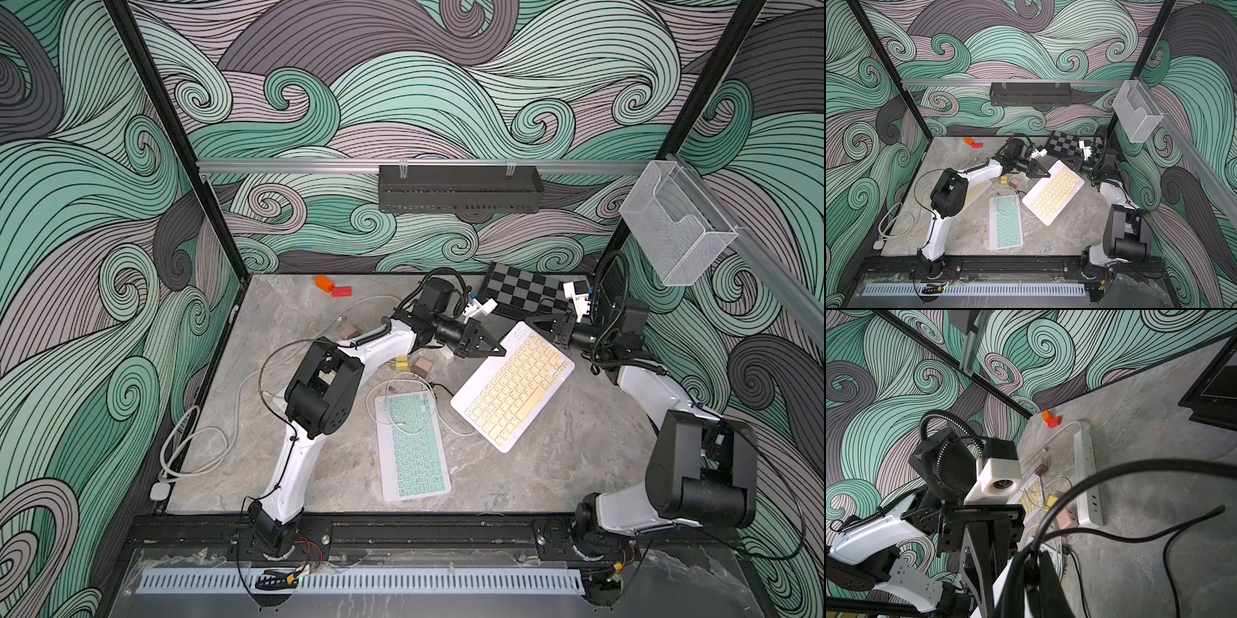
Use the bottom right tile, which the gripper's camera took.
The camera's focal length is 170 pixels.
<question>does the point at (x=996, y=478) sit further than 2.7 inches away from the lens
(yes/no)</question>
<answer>Yes</answer>
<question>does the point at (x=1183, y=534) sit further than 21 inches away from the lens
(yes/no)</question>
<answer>No</answer>
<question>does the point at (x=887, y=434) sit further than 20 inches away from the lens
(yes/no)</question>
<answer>Yes</answer>
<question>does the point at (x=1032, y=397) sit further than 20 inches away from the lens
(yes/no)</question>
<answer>Yes</answer>
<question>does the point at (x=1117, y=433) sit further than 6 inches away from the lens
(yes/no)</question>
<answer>Yes</answer>
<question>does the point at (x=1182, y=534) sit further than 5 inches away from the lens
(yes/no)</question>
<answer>Yes</answer>
